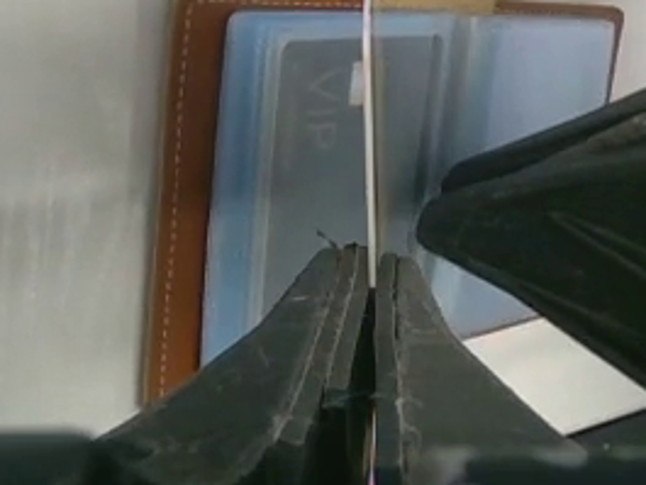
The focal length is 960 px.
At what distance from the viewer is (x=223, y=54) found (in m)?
0.210

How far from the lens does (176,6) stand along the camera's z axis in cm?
20.3

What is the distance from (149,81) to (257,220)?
0.042 meters

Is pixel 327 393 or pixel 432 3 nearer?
pixel 327 393

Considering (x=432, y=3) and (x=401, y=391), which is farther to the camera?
(x=432, y=3)

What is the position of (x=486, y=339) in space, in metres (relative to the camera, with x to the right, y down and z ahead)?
(0.054, 0.031, 0.312)

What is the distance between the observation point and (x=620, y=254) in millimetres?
221

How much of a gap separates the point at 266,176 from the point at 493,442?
0.152 m

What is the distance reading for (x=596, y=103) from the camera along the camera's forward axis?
29.3 cm

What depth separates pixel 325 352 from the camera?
100 mm

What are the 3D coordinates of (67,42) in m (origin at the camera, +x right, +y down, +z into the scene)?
(-0.051, -0.040, 0.192)

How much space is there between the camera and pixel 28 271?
205mm

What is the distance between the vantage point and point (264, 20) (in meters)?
0.211

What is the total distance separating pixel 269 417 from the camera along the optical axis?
8.3cm

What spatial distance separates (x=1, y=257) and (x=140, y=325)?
38mm

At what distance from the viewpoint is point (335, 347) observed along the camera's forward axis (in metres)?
0.102

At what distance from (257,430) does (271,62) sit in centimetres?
14.5

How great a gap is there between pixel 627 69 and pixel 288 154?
0.475ft

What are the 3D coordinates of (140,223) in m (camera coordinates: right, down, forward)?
(-0.040, -0.005, 0.216)

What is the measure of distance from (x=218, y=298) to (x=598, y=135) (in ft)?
0.321
